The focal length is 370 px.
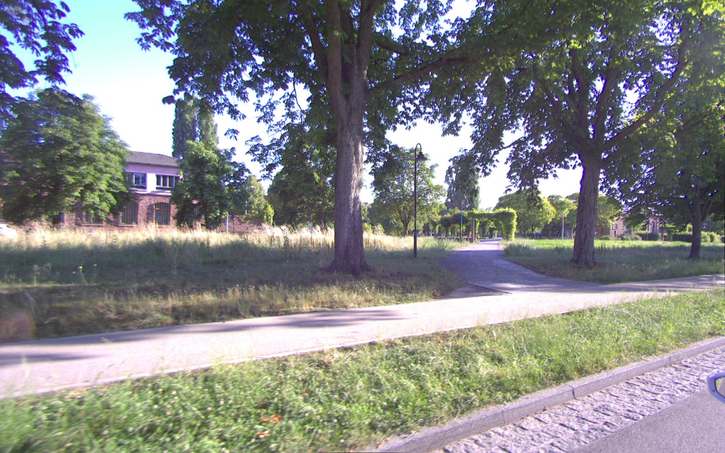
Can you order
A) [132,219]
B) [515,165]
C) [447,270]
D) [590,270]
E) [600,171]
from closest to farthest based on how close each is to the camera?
[447,270], [590,270], [600,171], [515,165], [132,219]

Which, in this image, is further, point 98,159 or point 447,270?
point 98,159

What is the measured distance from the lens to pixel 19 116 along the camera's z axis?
879 cm

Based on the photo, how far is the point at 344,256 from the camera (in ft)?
28.7

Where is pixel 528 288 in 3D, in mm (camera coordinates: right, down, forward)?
(4120, 1440, 9382)

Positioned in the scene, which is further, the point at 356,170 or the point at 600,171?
the point at 600,171

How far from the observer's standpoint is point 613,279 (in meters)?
11.2

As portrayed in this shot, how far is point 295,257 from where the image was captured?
42.9ft

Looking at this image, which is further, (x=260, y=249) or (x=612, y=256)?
(x=612, y=256)

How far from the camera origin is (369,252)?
681 inches

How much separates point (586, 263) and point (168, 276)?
45.5 ft

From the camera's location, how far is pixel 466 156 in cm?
1593

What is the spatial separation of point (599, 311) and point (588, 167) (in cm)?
869

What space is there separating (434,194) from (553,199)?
33203mm

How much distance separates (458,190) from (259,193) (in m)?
67.8

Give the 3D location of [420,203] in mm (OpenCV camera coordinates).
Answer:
(5544, -2468, 37441)

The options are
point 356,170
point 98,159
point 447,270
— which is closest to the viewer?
point 356,170

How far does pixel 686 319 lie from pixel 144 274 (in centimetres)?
1179

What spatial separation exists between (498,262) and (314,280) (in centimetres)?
902

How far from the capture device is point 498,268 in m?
13.1

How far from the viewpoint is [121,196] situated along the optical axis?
90.1 feet

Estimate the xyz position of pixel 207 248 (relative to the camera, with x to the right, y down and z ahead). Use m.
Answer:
(-5.98, 0.72, 14.06)

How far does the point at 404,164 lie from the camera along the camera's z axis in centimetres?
3855
